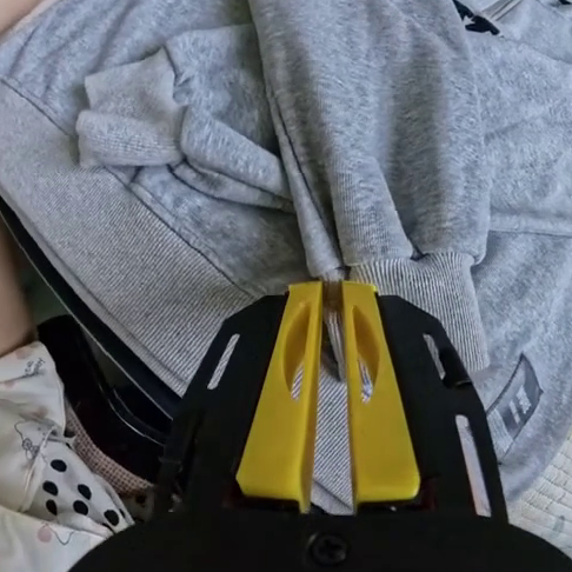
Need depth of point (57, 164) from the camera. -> 25.6 centimeters
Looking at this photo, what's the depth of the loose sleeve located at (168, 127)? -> 24.0 centimeters
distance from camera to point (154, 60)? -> 24.7 centimeters
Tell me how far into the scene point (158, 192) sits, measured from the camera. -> 25.0 centimeters
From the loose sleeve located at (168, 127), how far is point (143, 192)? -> 5.5 centimeters
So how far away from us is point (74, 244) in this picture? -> 24.8 centimeters
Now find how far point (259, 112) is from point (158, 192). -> 10.5 centimeters
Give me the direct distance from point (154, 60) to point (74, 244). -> 17.2 centimeters
